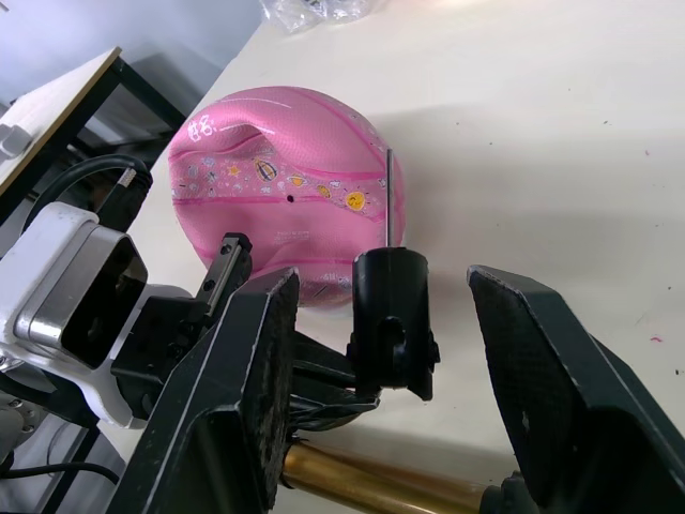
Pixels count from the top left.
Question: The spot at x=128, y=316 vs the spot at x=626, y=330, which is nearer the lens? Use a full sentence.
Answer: Of the spot at x=128, y=316 and the spot at x=626, y=330, nearest the camera position is the spot at x=128, y=316.

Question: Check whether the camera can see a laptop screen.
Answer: No.

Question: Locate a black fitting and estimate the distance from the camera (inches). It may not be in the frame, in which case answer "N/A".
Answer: x=390, y=316, 3.8in

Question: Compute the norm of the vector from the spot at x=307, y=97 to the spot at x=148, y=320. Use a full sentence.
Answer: The estimated distance from the spot at x=148, y=320 to the spot at x=307, y=97 is 6.6in.

